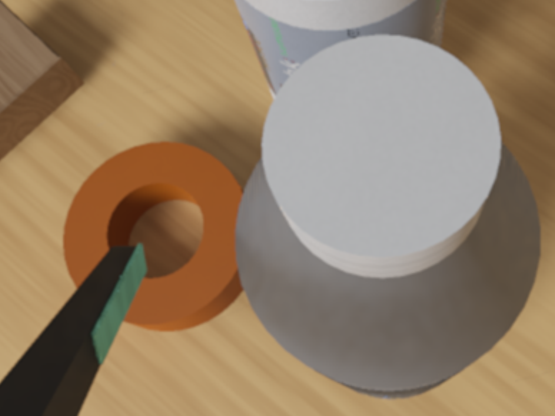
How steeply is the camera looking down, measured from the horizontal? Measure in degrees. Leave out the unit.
71
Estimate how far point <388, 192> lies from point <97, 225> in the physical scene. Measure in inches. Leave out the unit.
6.4
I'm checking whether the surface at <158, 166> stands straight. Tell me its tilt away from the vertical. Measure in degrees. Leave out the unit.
90
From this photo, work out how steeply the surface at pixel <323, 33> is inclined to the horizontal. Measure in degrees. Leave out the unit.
89
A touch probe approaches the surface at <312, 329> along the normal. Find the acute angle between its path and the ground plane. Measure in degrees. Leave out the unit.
28
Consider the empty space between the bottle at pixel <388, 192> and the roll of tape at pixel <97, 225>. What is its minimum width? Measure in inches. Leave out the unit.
0.8
